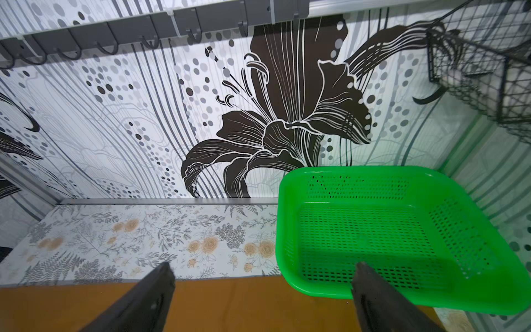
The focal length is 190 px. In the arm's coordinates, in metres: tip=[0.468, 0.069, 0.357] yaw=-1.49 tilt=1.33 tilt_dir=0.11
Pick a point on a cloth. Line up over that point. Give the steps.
Cloth: pixel (244, 305)
Going straight down, the gripper lands: below the picture
Error right in the picture ≈ -0.078 m
Error up in the picture ≈ 0.077 m
Picture right, in the arm's axes = (cos(yaw), sin(yaw)) = (cos(-1.49), sin(-1.49)) = (0.081, -0.997)
Picture up, in the arm's axes = (-sin(yaw), cos(yaw)) = (0.997, 0.081)
Move = error right * picture right + error up * picture up = -0.078 * (0.081, -0.997) + 0.077 * (0.997, 0.081) = (0.070, 0.084) m
New position = tip + move = (0.468, 0.069) + (0.070, 0.084) = (0.538, 0.153) m
Length of the move = sqrt(0.070^2 + 0.084^2) = 0.109 m
Already lined up (within 0.02 m)? 0.109 >= 0.02, so no
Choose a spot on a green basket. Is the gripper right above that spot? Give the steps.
Green basket: pixel (283, 223)
Going straight down, the gripper lands: below the picture
Error right in the picture ≈ 0.013 m
Error up in the picture ≈ 0.178 m
Picture right, in the arm's axes = (cos(yaw), sin(yaw)) = (cos(-1.49), sin(-1.49)) = (0.081, -0.997)
Picture up, in the arm's axes = (-sin(yaw), cos(yaw)) = (0.997, 0.081)
Move = error right * picture right + error up * picture up = 0.013 * (0.081, -0.997) + 0.178 * (0.997, 0.081) = (0.179, 0.001) m
New position = tip + move = (0.468, 0.069) + (0.179, 0.001) = (0.647, 0.070) m
Length of the move = sqrt(0.179^2 + 0.001^2) = 0.179 m
Lined up (within 0.02 m)? 0.179 >= 0.02, so no
